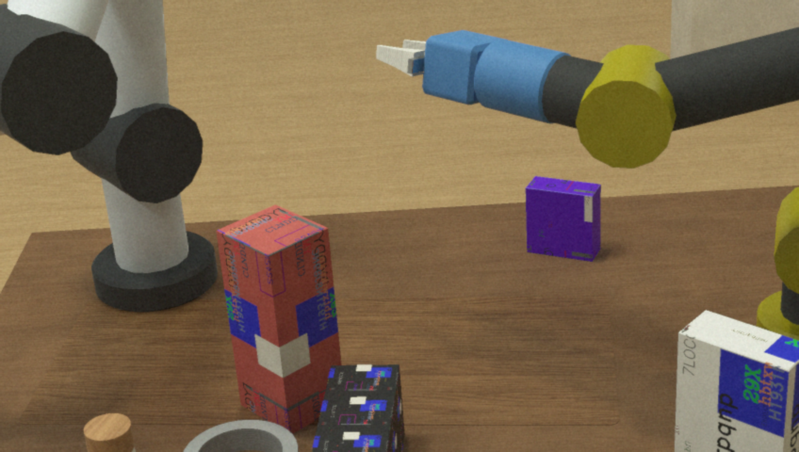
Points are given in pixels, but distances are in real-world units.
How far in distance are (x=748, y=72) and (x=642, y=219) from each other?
1.556 feet

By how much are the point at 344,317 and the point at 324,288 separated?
0.699 ft

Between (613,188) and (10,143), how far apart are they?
1665mm

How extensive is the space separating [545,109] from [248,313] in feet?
1.053

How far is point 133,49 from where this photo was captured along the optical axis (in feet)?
4.472

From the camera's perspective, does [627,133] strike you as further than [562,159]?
No

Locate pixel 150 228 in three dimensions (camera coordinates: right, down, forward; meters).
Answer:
(-0.267, 0.003, 1.446)

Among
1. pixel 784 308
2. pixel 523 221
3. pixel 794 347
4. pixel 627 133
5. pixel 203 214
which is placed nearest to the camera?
pixel 794 347

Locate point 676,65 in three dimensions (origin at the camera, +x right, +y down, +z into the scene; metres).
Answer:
(0.233, -0.135, 1.135)

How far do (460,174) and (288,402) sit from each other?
2158 millimetres

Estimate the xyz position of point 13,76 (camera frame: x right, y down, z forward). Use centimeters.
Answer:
(-30.6, -11.9, 107.3)

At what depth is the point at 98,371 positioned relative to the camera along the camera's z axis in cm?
136.2

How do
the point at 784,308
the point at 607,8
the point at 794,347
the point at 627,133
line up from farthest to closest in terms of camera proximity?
the point at 607,8, the point at 784,308, the point at 627,133, the point at 794,347

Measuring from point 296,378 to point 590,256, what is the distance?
42.2 cm

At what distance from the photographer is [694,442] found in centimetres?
106.2

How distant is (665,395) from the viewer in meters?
1.260

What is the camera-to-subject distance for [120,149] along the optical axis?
4.490 feet

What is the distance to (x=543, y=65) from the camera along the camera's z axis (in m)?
1.177

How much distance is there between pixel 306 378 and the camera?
123.4cm

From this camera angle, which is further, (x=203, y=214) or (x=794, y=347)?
(x=203, y=214)

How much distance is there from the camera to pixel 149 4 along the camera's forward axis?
1357mm

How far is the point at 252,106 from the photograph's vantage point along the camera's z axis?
3851 mm
